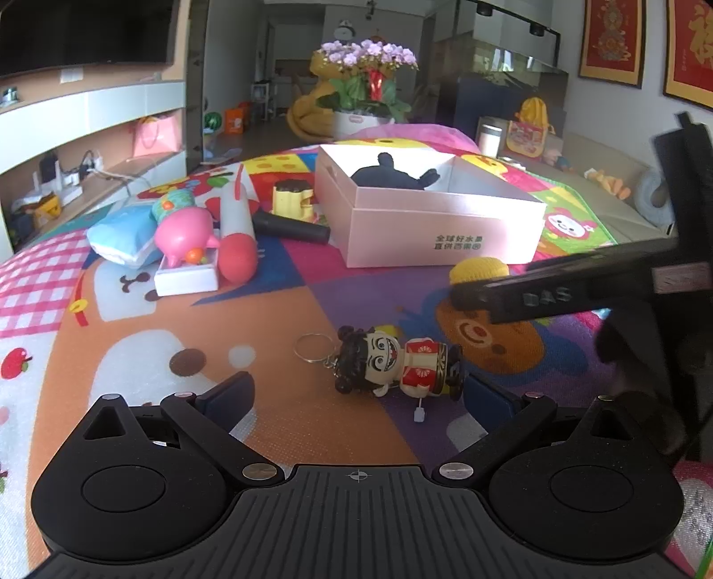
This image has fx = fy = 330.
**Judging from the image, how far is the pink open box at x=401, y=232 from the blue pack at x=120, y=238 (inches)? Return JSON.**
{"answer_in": 8.9}

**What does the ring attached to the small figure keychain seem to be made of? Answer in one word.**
Metal

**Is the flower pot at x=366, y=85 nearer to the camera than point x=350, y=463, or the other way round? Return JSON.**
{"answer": "point x=350, y=463"}

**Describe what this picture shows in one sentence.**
A black gripper reaches over a colorful cartoon-patterned mat where a figure keychain lies in front of a pale pink box and assorted toys, with a living room in the background.

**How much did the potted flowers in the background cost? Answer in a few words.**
Can't tell from the photo.

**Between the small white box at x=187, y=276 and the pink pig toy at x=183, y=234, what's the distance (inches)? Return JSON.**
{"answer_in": 1.5}

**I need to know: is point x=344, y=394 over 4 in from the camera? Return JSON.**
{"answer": true}

